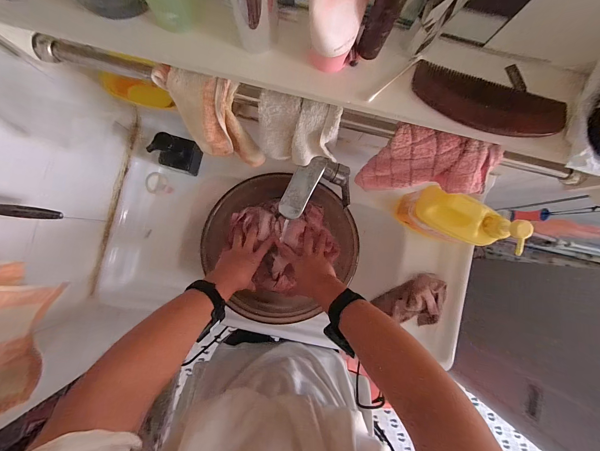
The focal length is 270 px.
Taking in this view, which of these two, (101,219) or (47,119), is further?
(101,219)

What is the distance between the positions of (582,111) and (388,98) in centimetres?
19.2

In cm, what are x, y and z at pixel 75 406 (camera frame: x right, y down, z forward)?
(-22.8, 18.3, 27.3)

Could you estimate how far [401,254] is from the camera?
654mm

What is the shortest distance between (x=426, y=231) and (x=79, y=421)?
58.5cm

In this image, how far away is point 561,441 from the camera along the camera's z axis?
28.26 inches

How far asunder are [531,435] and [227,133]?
3.837 feet

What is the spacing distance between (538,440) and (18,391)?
121.9cm

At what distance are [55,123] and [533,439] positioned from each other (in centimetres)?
138.1

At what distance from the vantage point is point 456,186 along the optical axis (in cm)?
35.9

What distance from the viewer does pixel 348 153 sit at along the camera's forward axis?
72.3 cm

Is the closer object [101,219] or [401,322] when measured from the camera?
[101,219]

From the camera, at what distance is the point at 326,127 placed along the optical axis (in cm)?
33.6

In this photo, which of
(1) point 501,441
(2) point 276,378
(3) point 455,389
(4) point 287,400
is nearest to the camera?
(3) point 455,389

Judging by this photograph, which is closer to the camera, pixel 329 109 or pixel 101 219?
pixel 329 109

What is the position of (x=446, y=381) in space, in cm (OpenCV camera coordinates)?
(17.6, 18.7, 32.4)

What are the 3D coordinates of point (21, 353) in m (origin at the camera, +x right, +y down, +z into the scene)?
(-0.361, 0.166, 0.349)

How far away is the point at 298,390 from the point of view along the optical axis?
424 millimetres

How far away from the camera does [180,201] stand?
0.645 meters

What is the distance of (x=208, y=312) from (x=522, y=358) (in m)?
1.361

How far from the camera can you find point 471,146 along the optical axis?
33.1cm

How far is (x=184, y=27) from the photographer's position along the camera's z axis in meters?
0.246

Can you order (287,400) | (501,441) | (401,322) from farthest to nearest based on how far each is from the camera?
(501,441) > (401,322) > (287,400)
